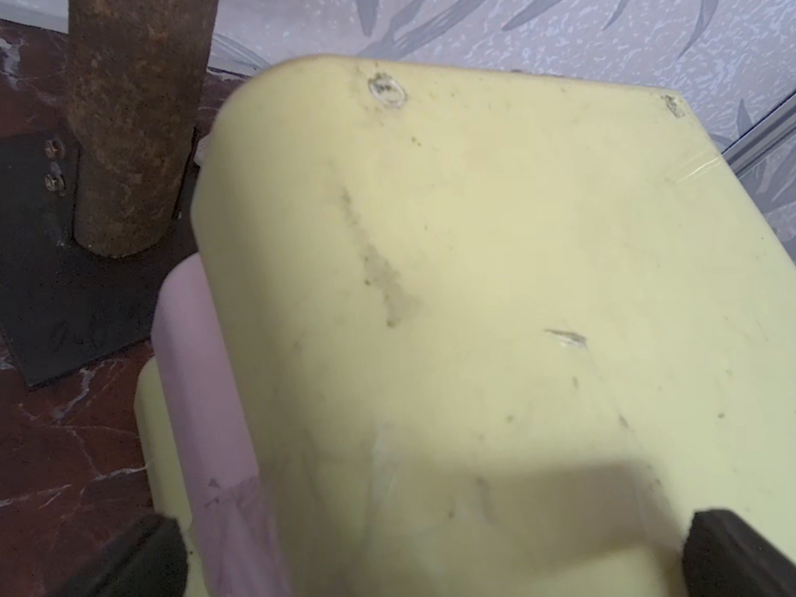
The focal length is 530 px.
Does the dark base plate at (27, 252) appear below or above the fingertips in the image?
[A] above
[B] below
A
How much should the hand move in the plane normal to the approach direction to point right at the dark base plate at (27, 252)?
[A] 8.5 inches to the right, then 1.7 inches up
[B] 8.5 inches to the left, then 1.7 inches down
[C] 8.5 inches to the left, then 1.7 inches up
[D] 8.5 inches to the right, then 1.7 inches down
B
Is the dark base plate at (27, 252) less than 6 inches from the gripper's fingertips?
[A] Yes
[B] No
B
